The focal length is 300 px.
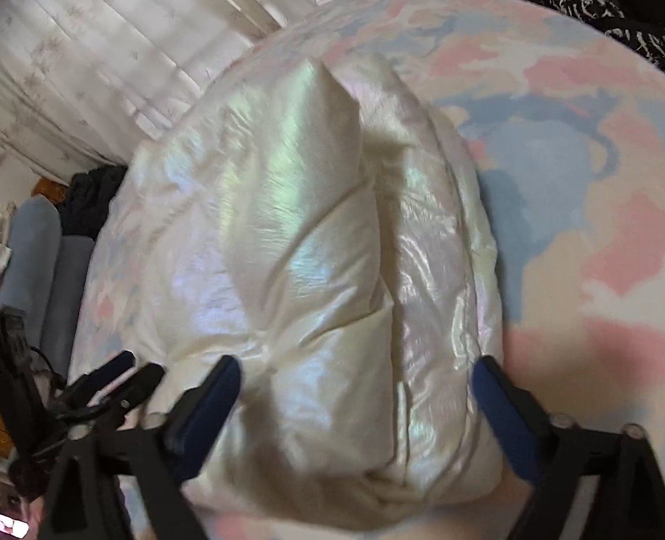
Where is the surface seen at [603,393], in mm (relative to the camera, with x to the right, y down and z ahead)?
(138, 64, 98)

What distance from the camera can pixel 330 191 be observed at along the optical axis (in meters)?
0.13

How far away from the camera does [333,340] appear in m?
0.12

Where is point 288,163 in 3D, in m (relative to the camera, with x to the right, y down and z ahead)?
(-0.020, -0.047, 0.127)

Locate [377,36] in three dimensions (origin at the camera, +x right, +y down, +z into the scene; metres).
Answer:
(0.068, -0.410, 0.407)

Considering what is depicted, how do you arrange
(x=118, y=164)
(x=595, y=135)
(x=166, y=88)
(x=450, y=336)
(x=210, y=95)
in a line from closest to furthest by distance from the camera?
(x=450, y=336) < (x=595, y=135) < (x=210, y=95) < (x=166, y=88) < (x=118, y=164)

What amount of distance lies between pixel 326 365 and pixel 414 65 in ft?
1.23

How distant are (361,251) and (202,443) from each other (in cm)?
9.4

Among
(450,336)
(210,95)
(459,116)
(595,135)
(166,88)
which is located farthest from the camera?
(166,88)

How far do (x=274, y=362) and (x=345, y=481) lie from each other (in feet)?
0.19

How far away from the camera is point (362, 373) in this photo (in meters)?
0.11

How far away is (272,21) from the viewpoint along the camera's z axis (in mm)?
887

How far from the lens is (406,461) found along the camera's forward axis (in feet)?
0.34

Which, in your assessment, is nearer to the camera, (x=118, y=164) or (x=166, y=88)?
(x=166, y=88)

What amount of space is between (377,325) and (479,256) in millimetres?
61

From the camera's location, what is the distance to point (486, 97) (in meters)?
0.23

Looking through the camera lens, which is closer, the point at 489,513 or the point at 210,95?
the point at 489,513

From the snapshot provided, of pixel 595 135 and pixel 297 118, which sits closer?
pixel 297 118

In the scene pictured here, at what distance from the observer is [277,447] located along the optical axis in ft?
0.32

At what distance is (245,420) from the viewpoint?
0.357 ft

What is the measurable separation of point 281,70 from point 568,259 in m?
0.66

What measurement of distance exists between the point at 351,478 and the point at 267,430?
38 millimetres

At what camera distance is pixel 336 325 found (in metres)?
0.12
